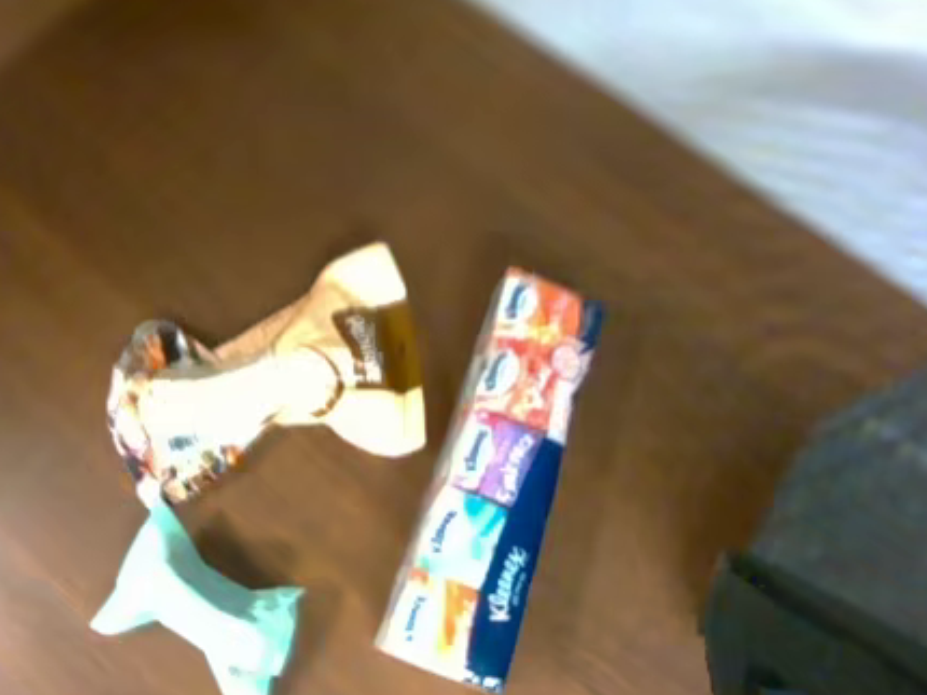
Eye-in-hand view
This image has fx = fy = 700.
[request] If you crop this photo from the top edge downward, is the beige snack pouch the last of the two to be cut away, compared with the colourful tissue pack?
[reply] No
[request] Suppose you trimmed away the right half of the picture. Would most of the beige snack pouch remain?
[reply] Yes
